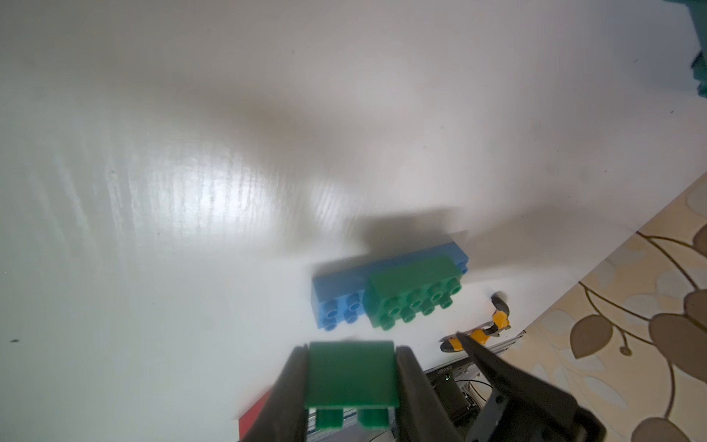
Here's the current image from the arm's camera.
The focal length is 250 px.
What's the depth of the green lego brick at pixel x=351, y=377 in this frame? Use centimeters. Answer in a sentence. Measured from the camera, the green lego brick at pixel x=351, y=377 is 7.9 cm away.
